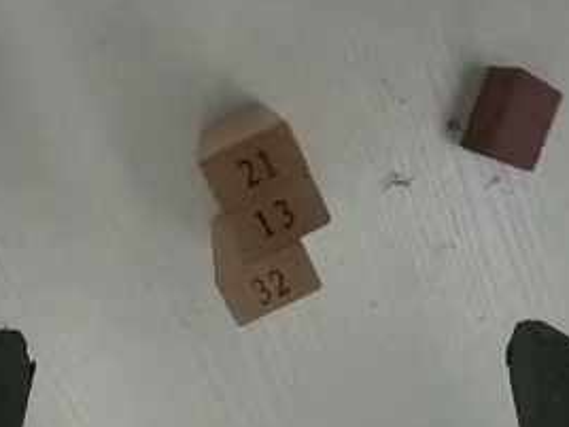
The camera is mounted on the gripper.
Shifting my gaze from the small dark reddish-brown wooden block @ (516, 105) to the light tan block @ (289, 211) in this shot, do my eyes move left or right?
Options: left | right
Answer: left
For someone standing across from the camera and looking straight back at it, is the light tan block @ (289, 211) to the left or right of the small dark reddish-brown wooden block @ (516, 105)?
Options: left | right
Answer: right
